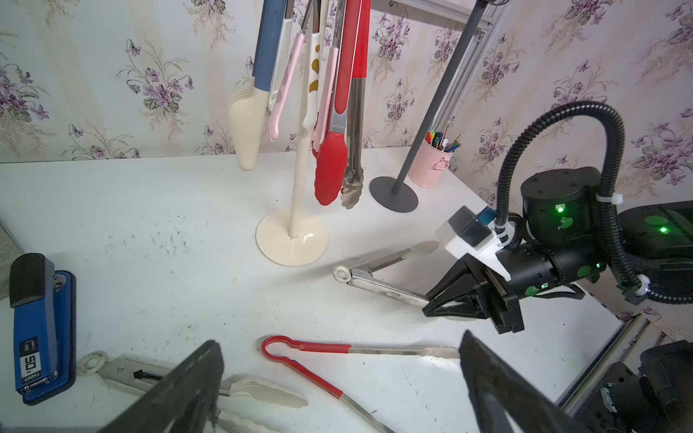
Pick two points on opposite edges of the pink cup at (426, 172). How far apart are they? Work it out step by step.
True span ≈ 10.9 cm
Edges: (420, 185), (437, 150)
Span in the image = sqrt((437 - 420)^2 + (185 - 150)^2) = 39 px
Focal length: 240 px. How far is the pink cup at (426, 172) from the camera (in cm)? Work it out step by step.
Distance = focal length * true span / span in the image = 240 * 10.9 / 39 = 67.1 cm
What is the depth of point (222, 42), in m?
0.492
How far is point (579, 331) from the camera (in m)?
0.494
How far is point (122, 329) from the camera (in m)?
0.309
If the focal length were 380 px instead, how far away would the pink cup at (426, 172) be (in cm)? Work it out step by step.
Distance = focal length * true span / span in the image = 380 * 10.9 / 39 = 106.2 cm
